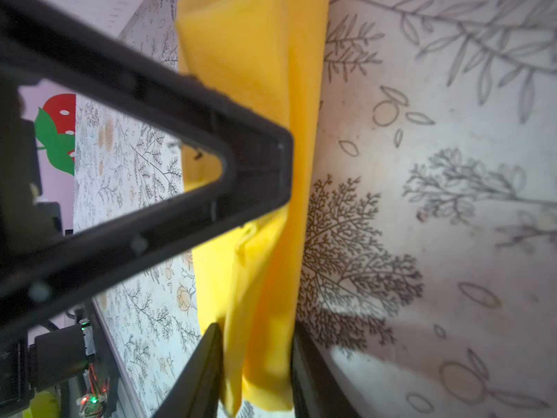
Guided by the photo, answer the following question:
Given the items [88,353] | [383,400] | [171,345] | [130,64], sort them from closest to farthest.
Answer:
[130,64] < [383,400] < [171,345] < [88,353]

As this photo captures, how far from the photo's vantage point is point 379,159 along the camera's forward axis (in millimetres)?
78

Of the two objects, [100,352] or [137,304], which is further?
[100,352]

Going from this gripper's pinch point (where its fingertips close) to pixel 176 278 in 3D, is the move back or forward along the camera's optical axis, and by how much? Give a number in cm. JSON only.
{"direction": "forward", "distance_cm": 7.2}

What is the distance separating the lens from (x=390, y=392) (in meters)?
0.078

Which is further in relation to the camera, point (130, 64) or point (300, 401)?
point (300, 401)

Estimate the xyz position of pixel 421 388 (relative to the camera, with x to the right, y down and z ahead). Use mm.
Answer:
(41, 48, 73)

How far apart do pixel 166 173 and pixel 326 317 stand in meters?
0.146

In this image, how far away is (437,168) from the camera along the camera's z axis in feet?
0.226

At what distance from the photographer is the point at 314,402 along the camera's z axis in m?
0.062

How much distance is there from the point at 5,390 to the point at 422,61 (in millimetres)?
447

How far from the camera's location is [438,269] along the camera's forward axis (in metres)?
0.069

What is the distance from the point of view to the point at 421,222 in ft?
0.234

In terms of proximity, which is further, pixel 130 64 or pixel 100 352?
pixel 100 352

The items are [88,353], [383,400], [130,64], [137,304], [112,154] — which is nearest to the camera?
[130,64]

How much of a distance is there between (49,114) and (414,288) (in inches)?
25.63

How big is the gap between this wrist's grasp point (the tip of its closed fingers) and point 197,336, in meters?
0.077

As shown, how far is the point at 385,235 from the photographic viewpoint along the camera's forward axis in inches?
3.05

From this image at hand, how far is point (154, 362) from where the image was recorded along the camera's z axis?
0.197 meters

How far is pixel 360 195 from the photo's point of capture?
0.082 metres

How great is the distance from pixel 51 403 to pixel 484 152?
83.0 centimetres

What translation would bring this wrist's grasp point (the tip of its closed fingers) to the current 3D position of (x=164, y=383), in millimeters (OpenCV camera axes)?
(-82, 83, 89)

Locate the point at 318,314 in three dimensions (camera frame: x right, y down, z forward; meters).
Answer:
(0.015, 0.038, 0.093)

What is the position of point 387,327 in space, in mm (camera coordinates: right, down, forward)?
(34, 35, 78)

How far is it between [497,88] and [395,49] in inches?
1.09

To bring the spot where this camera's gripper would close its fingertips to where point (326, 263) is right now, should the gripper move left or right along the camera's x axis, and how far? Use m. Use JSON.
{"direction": "right", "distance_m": 0.028}

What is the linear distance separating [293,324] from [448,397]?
1.84 inches
